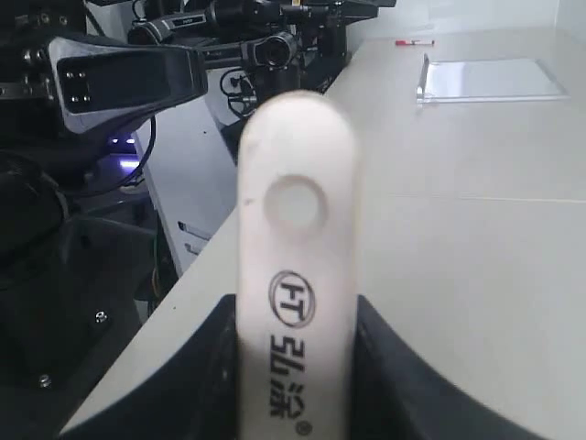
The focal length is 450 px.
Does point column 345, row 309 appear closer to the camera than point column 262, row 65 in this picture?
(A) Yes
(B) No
A
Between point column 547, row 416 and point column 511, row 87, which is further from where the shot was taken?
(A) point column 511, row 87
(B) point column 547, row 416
A
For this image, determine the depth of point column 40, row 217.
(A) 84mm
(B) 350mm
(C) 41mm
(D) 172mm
B
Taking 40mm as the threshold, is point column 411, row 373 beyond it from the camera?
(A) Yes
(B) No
A
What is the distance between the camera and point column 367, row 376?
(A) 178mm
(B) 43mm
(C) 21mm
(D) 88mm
D
